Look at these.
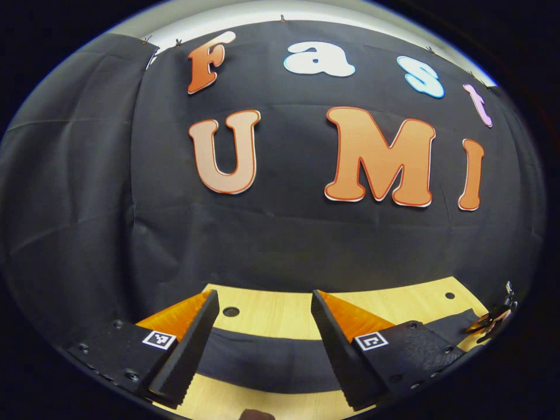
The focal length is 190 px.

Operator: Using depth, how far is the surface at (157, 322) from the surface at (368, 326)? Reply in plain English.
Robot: The distance of the surface at (157, 322) from the surface at (368, 326) is about 12.3 cm.
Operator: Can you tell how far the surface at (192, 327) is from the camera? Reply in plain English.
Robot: The range from the camera to the surface at (192, 327) is 7.6 cm.
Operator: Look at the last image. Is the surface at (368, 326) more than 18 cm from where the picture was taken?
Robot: No
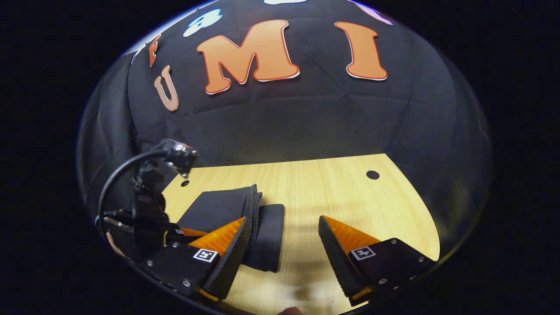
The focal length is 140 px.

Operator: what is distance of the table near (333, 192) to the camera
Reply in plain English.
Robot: The table near (333, 192) is at a depth of 44.0 cm.
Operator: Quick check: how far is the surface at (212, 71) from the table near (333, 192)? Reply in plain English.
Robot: The segment joining the surface at (212, 71) and the table near (333, 192) has a length of 66.9 cm.
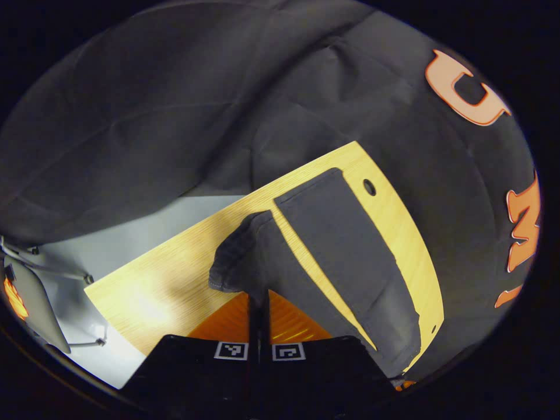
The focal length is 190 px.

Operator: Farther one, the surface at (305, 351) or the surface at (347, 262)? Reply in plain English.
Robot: Of the surface at (305, 351) and the surface at (347, 262), the more remote from the camera is the surface at (347, 262).
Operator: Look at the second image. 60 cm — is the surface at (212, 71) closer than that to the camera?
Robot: Yes
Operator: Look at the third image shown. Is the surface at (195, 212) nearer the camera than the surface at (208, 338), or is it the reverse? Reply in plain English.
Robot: Out of the surface at (195, 212) and the surface at (208, 338), closest to the camera is the surface at (208, 338).
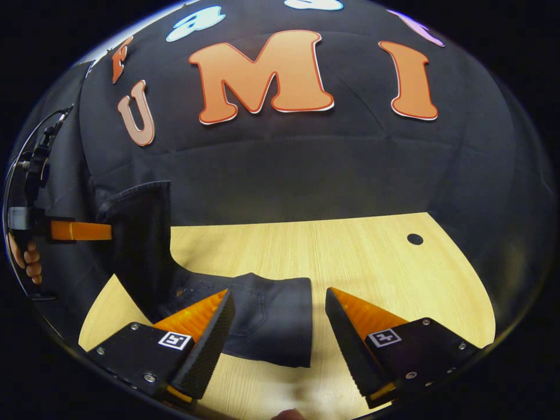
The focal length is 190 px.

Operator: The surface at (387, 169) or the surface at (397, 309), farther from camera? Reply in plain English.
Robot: Comparing how far the surface at (387, 169) and the surface at (397, 309) are from the camera, the farther is the surface at (387, 169).
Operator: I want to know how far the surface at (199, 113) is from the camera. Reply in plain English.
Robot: The surface at (199, 113) lies at roughly 43.0 cm from the camera.
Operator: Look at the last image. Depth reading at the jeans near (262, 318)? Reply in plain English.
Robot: The scene depth at the jeans near (262, 318) is 30.4 cm.
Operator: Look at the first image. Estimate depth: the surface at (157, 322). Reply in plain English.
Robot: The distance between the lens and the surface at (157, 322) is 7.1 cm.
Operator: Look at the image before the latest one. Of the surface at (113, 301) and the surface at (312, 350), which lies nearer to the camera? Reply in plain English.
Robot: In the depth comparison of the surface at (113, 301) and the surface at (312, 350), the closer one is the surface at (312, 350).
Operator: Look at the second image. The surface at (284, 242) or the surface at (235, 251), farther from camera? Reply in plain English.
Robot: Of the two, the surface at (284, 242) and the surface at (235, 251), the farther is the surface at (284, 242).
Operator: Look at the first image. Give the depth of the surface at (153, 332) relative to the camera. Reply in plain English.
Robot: The camera is separated from the surface at (153, 332) by 5.7 cm.
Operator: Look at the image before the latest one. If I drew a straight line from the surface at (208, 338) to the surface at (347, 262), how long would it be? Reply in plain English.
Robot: The vector from the surface at (208, 338) to the surface at (347, 262) has a length of 31.6 cm.
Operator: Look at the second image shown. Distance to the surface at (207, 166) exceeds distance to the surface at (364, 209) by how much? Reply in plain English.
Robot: The surface at (207, 166) is farther from the camera than the surface at (364, 209) by 35.4 cm.
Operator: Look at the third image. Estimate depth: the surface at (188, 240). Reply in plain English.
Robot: The surface at (188, 240) sits 23.6 cm from the camera.
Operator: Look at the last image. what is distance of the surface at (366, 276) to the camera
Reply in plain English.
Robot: In camera coordinates, the surface at (366, 276) has a depth of 39.6 cm.
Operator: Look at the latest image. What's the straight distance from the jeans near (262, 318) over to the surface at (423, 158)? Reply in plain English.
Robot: The distance from the jeans near (262, 318) to the surface at (423, 158) is 65.9 cm.
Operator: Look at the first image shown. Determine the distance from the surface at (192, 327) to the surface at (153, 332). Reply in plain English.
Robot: Going straight from the surface at (192, 327) to the surface at (153, 332) covers 2.5 cm.
